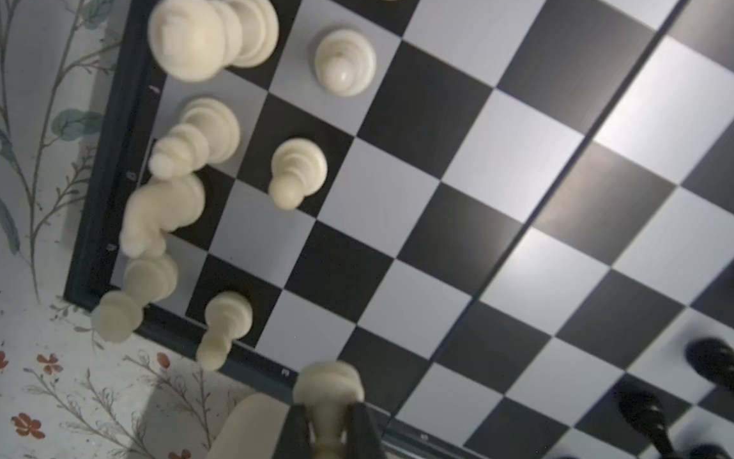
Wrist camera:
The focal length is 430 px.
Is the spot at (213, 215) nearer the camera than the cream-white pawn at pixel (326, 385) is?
no
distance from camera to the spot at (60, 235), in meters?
0.161 meters
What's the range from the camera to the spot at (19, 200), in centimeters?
15.4 centimeters
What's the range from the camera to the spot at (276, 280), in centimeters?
14.2 centimeters
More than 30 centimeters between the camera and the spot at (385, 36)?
no
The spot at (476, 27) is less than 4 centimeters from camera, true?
no
